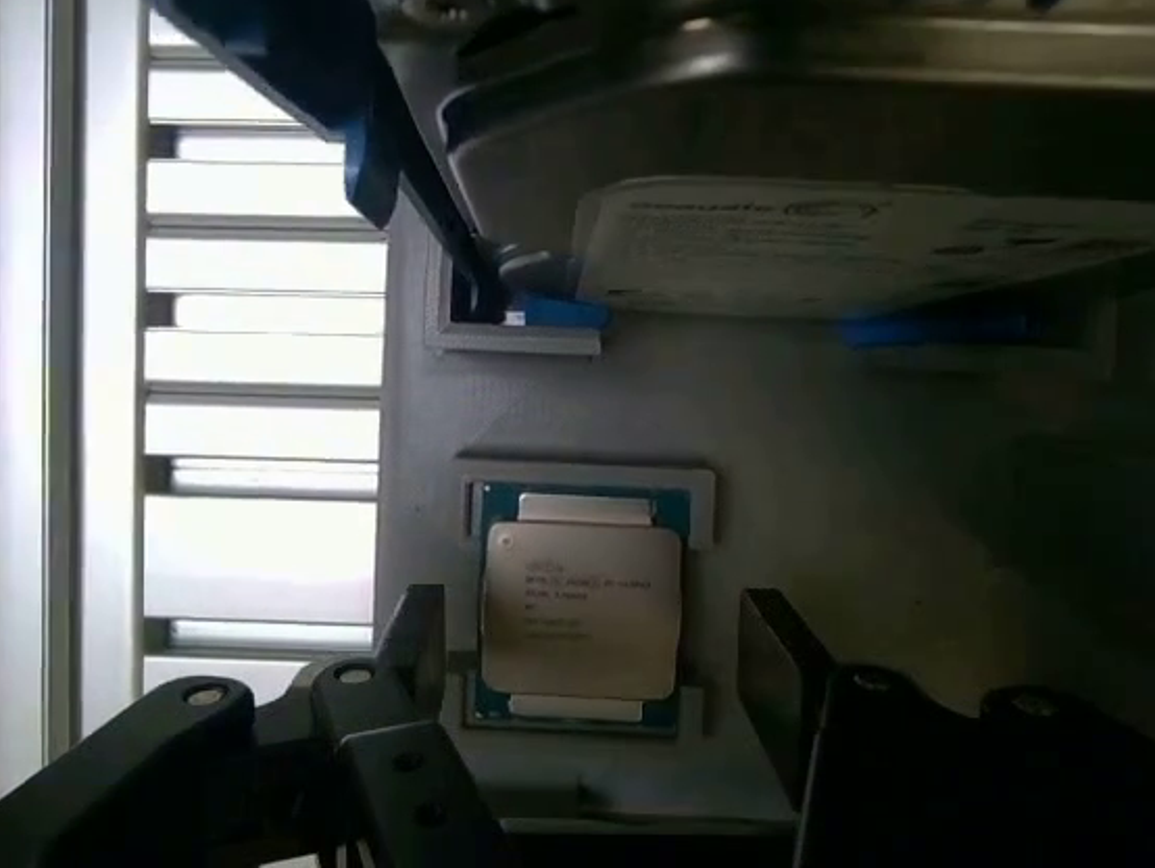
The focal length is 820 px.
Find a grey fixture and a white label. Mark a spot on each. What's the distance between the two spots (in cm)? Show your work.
Grey fixture: pixel (701, 505), depth ≈ 17.7 cm
White label: pixel (859, 243), depth ≈ 8.8 cm
Gap across the image ≈ 4.2 cm
Depth gap = 17.7 - 8.8 = 8.9 cm
Straight-line distance = √(gap across the image² + depth gap²) = √(4.2² + 8.9²) = 9.8 cm
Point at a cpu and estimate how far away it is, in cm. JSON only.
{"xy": [582, 606], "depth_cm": 17.5}
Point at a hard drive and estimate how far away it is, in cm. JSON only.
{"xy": [818, 159], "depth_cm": 5.8}
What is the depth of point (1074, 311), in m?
0.15
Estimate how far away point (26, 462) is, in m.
0.20
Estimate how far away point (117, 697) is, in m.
0.20
